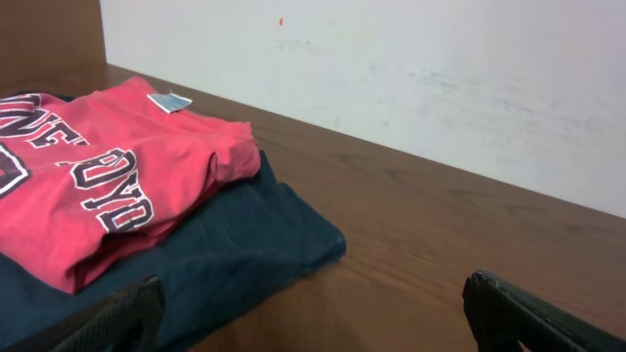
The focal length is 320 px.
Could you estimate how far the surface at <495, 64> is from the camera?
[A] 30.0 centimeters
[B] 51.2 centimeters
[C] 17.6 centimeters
[B]
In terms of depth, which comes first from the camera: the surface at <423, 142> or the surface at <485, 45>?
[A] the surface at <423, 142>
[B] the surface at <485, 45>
[B]
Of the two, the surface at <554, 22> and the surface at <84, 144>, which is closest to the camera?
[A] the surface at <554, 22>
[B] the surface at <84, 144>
[B]
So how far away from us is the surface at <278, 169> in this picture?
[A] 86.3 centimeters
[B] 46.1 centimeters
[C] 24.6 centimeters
[B]
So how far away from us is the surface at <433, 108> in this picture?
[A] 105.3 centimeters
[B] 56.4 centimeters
[B]
